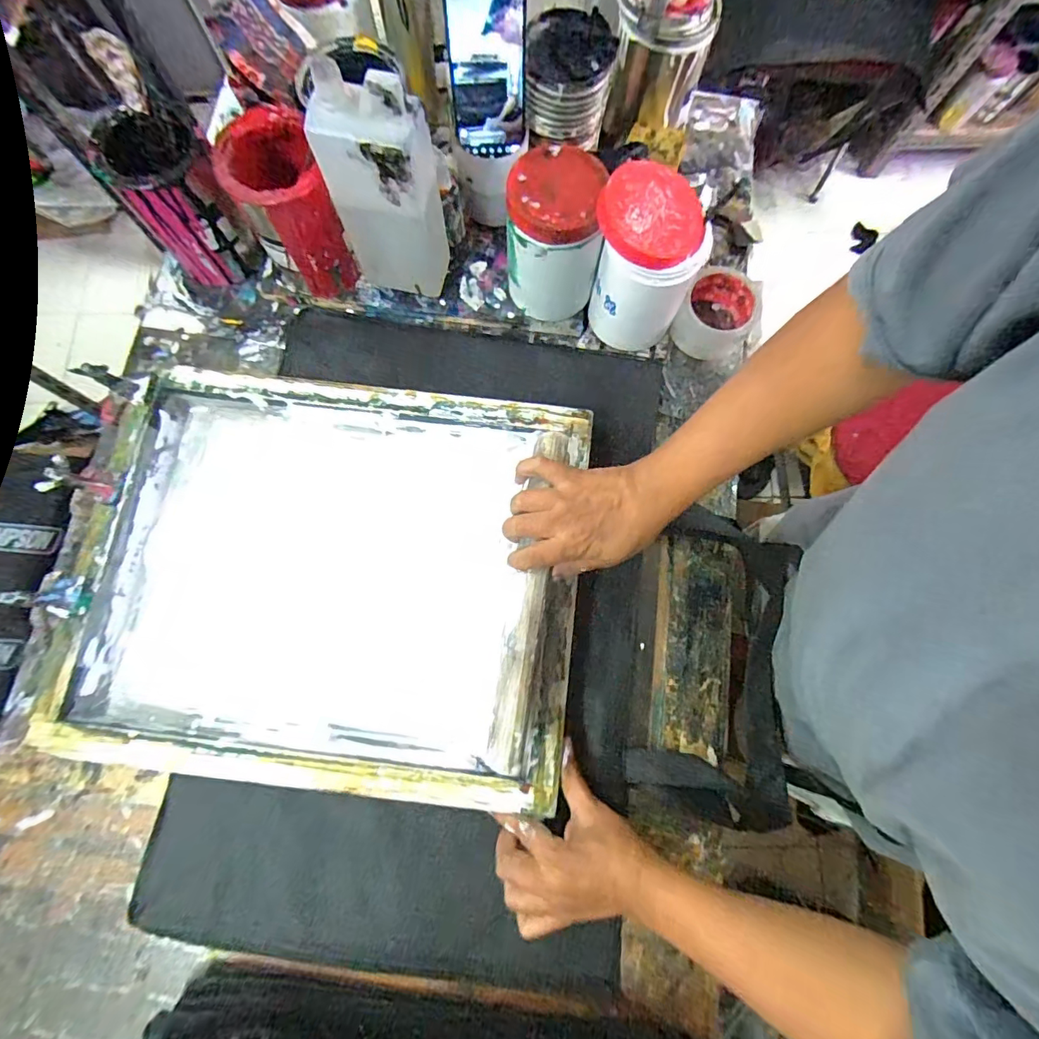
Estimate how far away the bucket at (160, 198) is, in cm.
54.2
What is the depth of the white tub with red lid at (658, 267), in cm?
52.8
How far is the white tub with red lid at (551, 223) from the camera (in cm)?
52.5
